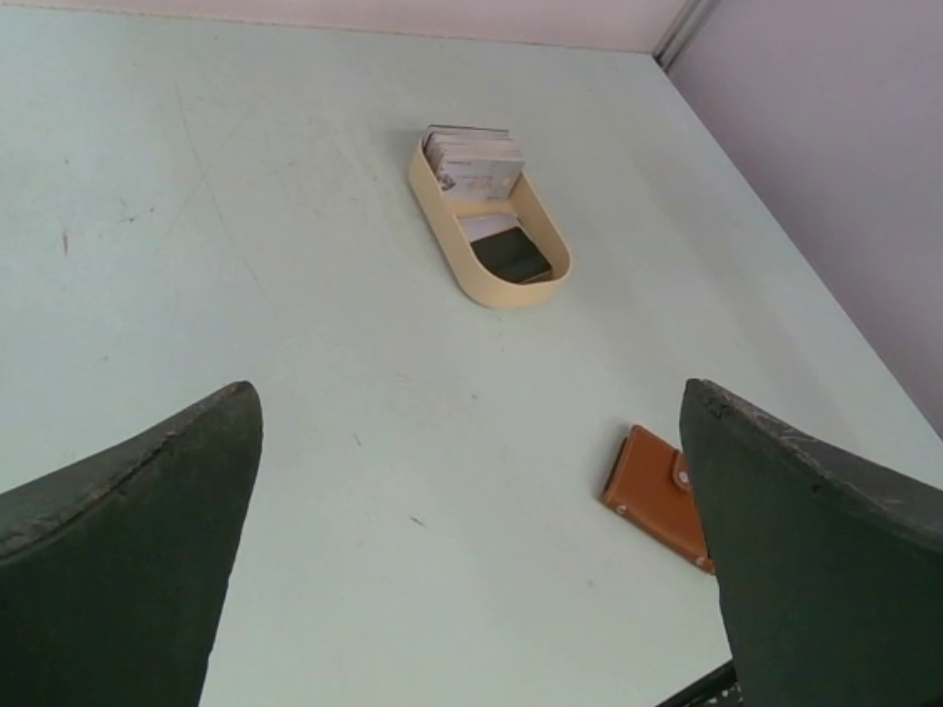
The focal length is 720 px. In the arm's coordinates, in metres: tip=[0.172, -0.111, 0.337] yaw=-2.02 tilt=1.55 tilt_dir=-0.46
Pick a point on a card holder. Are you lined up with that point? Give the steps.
Card holder: at (648, 497)
Going straight down, the gripper lands at: (250, 688)
Gap right in the picture ~ 0.273 m
Gap up in the picture ~ 0.147 m
Picture right, in the arm's axes = (cos(yaw), sin(yaw)) = (cos(-2.02), sin(-2.02)) = (-0.434, -0.901)
Picture up, in the arm's axes = (-sin(yaw), cos(yaw)) = (0.901, -0.434)
Move = gap right * picture right + gap up * picture up = 0.273 * (-0.434, -0.901) + 0.147 * (0.901, -0.434) = (0.014, -0.310) m
Goal = tip + move = (0.172, -0.111) + (0.014, -0.310) = (0.186, -0.421) m
Length of the move = sqrt(0.014**2 + (-0.310)**2) = 0.310 m
Lined up (within 0.02 m)? 0.310 >= 0.02, so no
